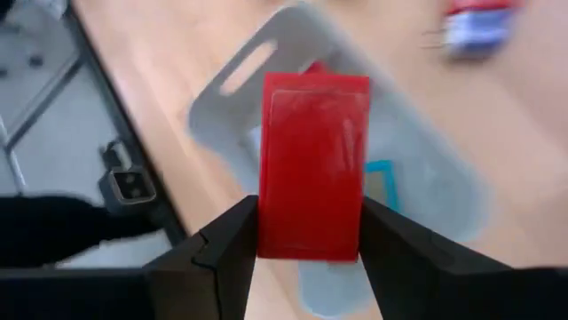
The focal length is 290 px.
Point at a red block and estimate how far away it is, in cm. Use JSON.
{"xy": [314, 102], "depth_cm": 8.8}
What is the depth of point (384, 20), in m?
0.255
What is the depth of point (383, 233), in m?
0.080
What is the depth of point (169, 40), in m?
0.345
